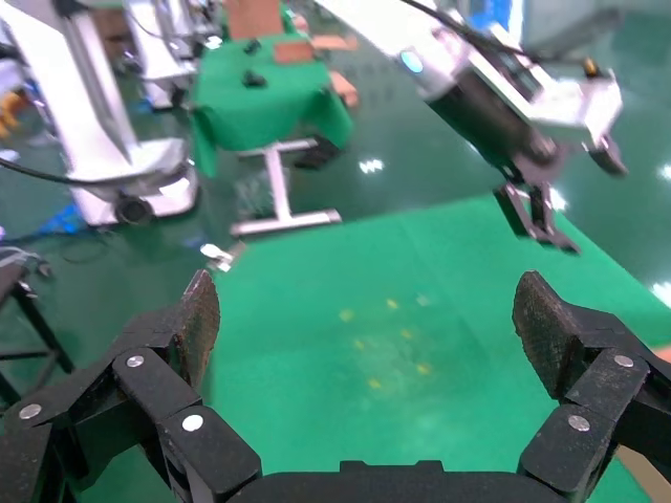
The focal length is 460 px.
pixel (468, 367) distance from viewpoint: 55.3 centimetres
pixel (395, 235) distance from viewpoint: 79.1 centimetres
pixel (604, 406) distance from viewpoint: 8.3 centimetres
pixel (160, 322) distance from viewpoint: 11.4 centimetres
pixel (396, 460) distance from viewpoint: 45.6 centimetres
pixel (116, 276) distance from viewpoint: 181.7 centimetres
